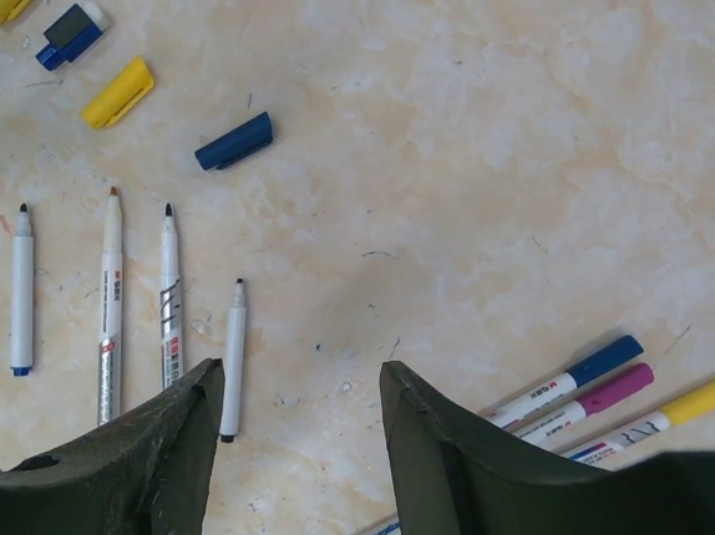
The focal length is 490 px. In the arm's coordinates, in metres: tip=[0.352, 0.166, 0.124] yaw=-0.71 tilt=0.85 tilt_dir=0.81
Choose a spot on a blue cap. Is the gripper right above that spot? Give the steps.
Blue cap: at (250, 136)
Spot straight below the gripper: (294, 334)
Error right in the picture ≈ -0.023 m
Error up in the picture ≈ 0.099 m
Picture right, in the arm's axes = (cos(yaw), sin(yaw)) = (cos(-0.71), sin(-0.71)) = (0.758, -0.652)
Picture up, in the arm's axes = (-sin(yaw), cos(yaw)) = (0.652, 0.758)
Move = error right · picture right + error up · picture up = -0.023 · (0.758, -0.652) + 0.099 · (0.652, 0.758) = (0.047, 0.090) m
Goal = tip + move = (0.352, 0.166) + (0.047, 0.090) = (0.399, 0.256) m
Distance to move = √(0.047² + 0.090²) = 0.102 m
Lined up (within 0.02 m)? 0.102 ≥ 0.02, so no
